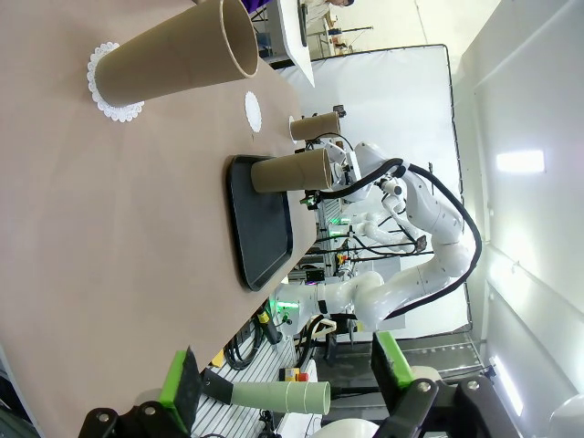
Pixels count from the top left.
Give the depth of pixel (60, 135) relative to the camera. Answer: 9.4 inches.
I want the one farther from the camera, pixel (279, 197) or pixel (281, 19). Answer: Pixel (281, 19).
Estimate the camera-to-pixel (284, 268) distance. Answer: 33.7 inches.
